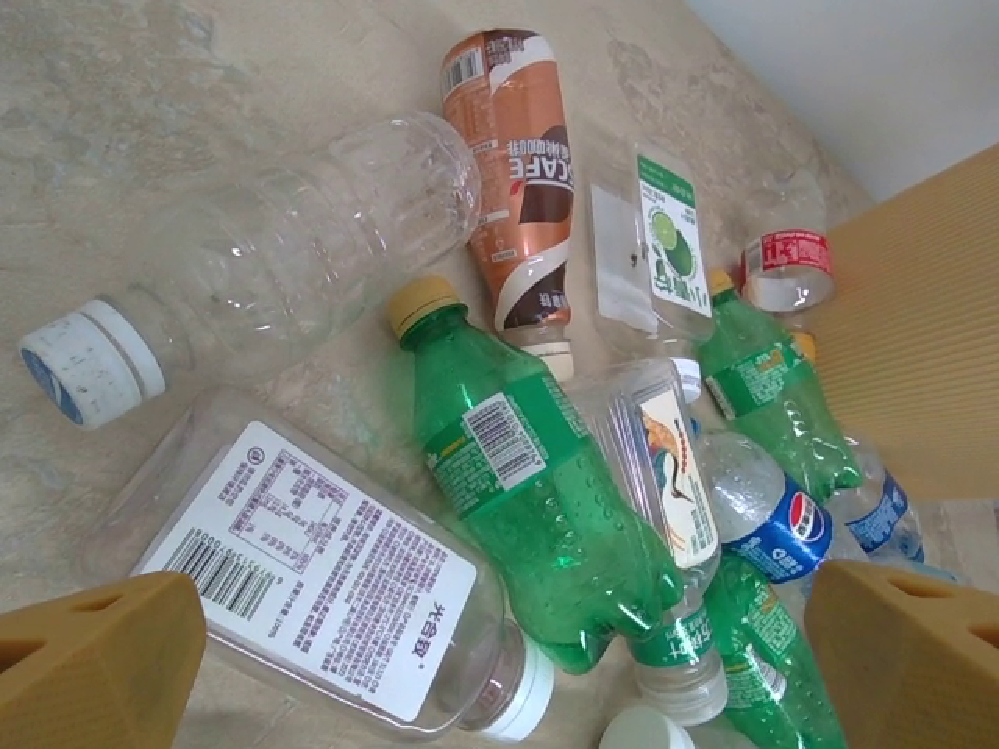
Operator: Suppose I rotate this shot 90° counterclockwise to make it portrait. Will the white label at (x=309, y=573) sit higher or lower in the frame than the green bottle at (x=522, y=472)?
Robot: lower
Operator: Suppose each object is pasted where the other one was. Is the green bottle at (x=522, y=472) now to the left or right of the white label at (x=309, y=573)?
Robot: left
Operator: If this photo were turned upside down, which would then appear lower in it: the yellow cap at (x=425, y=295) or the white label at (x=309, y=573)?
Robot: the yellow cap
